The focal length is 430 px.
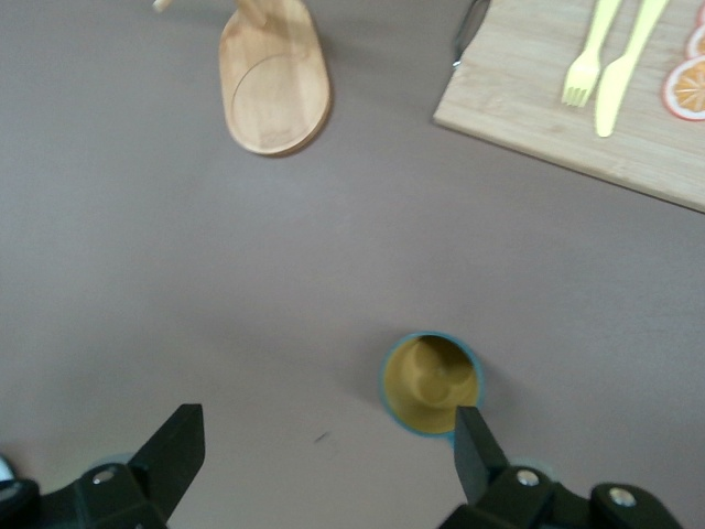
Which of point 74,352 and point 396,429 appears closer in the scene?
point 396,429

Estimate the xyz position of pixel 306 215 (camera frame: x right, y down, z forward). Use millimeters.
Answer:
(-57, -62, 494)

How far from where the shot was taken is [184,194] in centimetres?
54.6

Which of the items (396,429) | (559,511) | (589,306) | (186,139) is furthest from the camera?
(186,139)

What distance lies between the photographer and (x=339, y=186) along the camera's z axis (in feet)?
1.60

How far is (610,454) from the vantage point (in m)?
0.38

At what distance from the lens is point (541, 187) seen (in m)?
0.43

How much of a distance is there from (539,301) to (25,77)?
80.5 cm

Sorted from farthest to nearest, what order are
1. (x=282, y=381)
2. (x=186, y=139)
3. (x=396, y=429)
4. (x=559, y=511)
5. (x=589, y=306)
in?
(x=186, y=139), (x=282, y=381), (x=396, y=429), (x=589, y=306), (x=559, y=511)

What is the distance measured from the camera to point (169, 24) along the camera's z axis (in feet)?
1.95

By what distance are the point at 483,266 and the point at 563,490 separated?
13.26 inches

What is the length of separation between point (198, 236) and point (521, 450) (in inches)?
16.96

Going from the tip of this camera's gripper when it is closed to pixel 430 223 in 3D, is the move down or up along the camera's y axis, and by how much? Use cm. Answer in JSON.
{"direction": "up", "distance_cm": 11.1}

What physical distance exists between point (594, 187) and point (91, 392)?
63.3cm

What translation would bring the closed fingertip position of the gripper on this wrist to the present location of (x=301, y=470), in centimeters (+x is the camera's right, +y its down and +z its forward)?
(-4.8, 15.2, 28.9)

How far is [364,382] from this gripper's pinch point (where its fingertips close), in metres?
0.29

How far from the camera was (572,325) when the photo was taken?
0.40 meters

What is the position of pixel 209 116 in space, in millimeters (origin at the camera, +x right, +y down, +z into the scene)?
(-190, -199, 552)

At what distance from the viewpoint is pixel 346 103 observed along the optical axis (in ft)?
1.64

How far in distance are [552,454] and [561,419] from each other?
33 mm

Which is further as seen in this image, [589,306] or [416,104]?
[416,104]

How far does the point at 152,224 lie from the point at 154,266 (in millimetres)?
56

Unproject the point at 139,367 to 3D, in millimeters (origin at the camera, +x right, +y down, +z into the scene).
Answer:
(-270, 122, 529)

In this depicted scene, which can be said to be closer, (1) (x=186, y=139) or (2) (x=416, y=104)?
(2) (x=416, y=104)

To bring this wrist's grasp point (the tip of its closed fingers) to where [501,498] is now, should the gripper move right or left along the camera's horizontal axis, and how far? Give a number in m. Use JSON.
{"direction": "right", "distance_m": 0.044}

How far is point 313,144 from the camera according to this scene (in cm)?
50.4

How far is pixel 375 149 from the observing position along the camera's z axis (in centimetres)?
48.2
